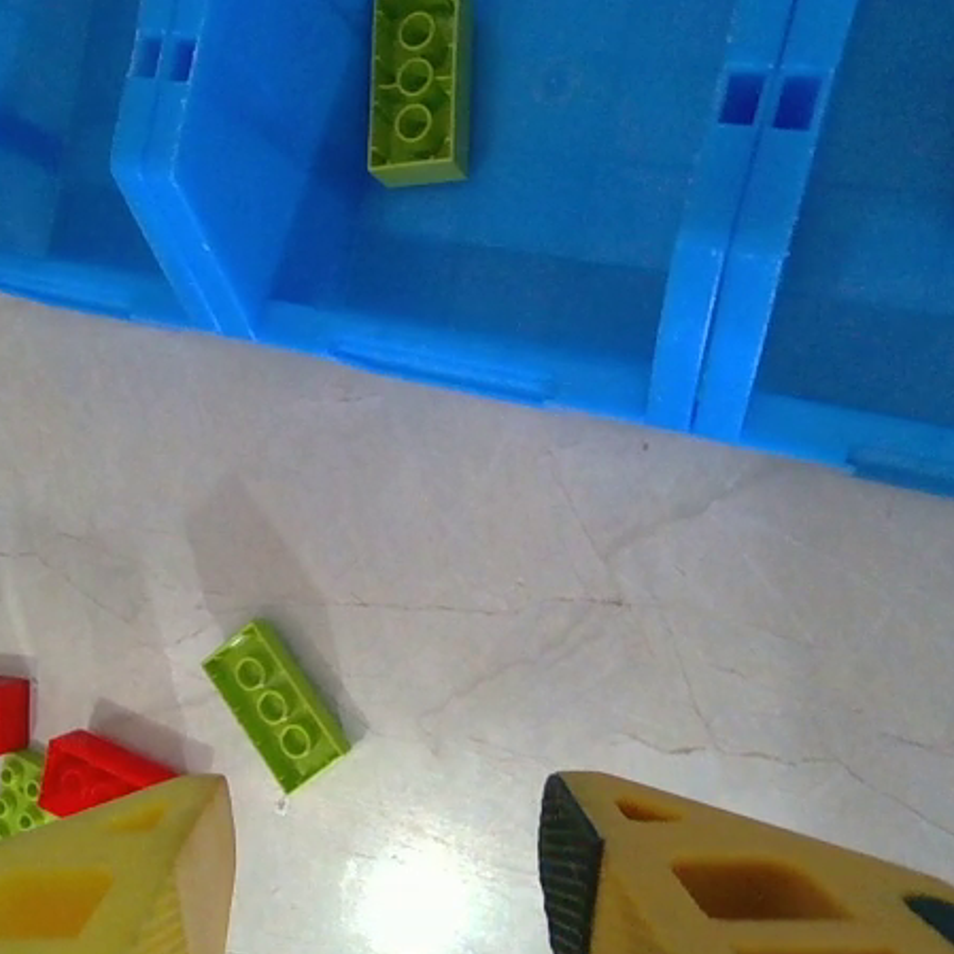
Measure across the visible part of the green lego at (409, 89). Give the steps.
Physical size ≈ 3.4 cm
Edge pixels: (370, 88), (465, 91)
Size in the image = √((465 − 370)² + (91 − 88)²) = 95 px
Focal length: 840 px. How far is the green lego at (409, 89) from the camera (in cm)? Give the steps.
Depth = focal length × physical size / size in the image = 840 × 3.4 / 95 = 30.1 cm
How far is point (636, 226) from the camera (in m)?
0.28
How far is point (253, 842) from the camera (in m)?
0.35
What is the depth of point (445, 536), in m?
0.31
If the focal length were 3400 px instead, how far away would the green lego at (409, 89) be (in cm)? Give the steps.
Depth = focal length × physical size / size in the image = 3400 × 3.4 / 95 = 121.7 cm
